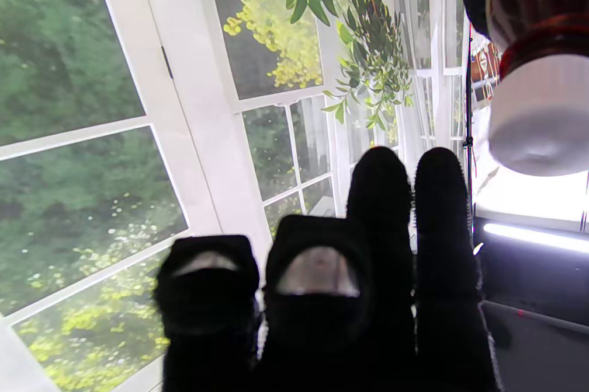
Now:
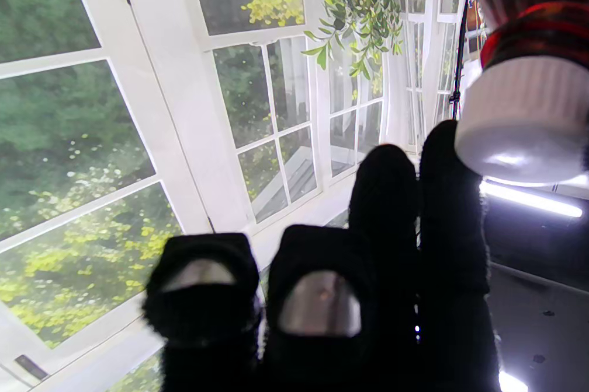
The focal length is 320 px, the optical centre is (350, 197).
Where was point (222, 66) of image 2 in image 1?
[251, 126]
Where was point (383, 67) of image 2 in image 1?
[396, 119]
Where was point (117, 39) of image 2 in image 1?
[160, 108]
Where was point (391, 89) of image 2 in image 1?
[405, 138]
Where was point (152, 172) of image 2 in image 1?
[184, 226]
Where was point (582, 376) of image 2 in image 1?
out of view
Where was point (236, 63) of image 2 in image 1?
[263, 122]
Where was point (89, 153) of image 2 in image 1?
[129, 211]
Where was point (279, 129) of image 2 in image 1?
[302, 180]
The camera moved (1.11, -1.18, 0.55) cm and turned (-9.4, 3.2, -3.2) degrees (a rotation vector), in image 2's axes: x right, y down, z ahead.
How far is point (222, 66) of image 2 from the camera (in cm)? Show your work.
Match in image 1: (251, 126)
Lens distortion: small
With the camera's turn undone = (251, 126) rotated by (9.4, -3.2, 3.2) degrees = (231, 60)
Parallax in x = 231 - 222 = 9 px, too small to triangulate
Estimated depth ≈ 48.4 cm
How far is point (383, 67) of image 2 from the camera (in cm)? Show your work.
Match in image 1: (396, 119)
Lens distortion: small
With the camera's turn undone = (396, 119) rotated by (9.4, -3.2, 3.2) degrees = (386, 64)
Parallax in x = 386 - 383 = 3 px, too small to triangulate
Estimated depth ≈ 84.8 cm
